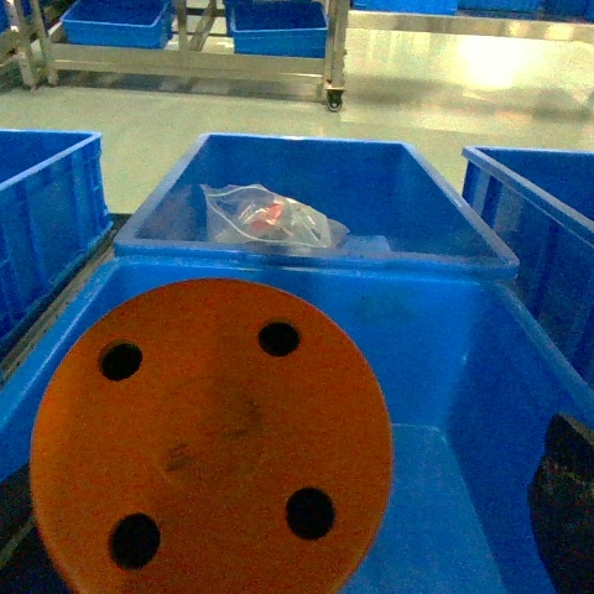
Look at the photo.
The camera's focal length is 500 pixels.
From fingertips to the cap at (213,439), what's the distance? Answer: Approx. 0.039 m
